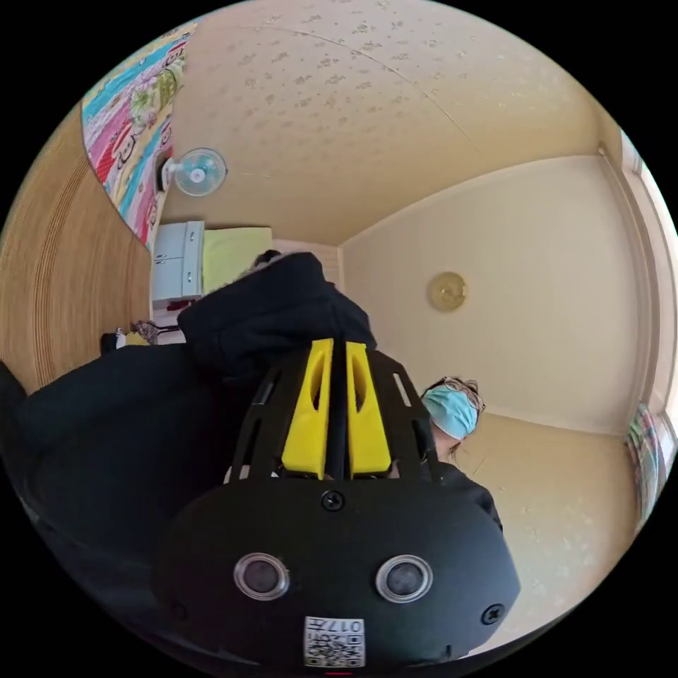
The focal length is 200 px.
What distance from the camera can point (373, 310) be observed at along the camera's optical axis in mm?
2985

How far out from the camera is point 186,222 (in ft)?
5.44

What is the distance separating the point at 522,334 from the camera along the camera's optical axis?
150.7cm

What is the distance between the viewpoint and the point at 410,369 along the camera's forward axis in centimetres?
259.1

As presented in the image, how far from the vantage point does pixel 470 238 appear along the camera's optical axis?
1734mm

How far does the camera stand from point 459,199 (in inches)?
65.97

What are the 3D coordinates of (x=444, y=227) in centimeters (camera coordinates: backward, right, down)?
(-192.3, 119.7, -140.8)

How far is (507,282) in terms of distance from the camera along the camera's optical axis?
1540 mm

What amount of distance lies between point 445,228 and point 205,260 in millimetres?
2953

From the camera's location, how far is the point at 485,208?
4.886 ft

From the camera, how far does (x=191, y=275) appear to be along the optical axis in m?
1.82

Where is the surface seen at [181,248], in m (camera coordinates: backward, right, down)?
(-1.694, -1.893, -1.148)

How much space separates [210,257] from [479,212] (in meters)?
3.21

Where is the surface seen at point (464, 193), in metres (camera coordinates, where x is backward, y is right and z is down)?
(-1.603, 1.383, -1.755)
